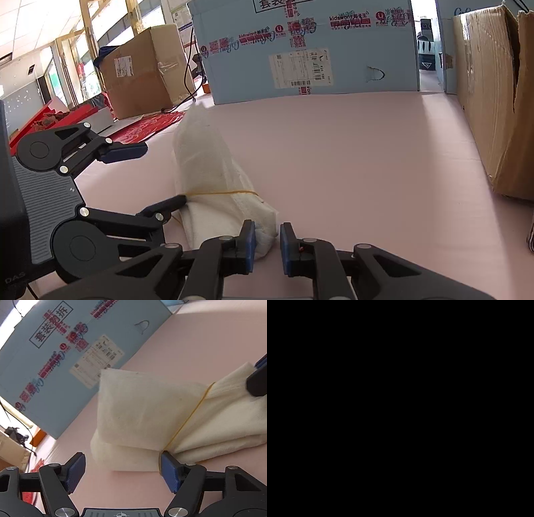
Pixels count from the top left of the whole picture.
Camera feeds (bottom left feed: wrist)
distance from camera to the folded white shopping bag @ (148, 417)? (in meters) 0.154 m
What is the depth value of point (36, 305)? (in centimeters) 37.9 cm
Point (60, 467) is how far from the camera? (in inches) 4.0 in
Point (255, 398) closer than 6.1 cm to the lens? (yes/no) no
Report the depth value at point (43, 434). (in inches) 26.9 in
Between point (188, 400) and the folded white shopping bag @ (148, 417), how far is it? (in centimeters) 3.5 cm
